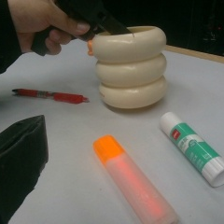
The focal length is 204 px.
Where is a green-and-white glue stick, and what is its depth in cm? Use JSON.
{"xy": [195, 148], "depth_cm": 20.0}
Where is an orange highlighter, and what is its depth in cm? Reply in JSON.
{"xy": [132, 179], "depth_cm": 18.2}
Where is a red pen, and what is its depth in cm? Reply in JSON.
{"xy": [50, 96], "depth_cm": 33.9}
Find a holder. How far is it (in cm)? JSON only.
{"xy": [130, 67], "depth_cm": 25.2}
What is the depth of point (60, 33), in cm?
28.6
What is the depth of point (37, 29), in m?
0.268
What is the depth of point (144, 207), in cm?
16.2
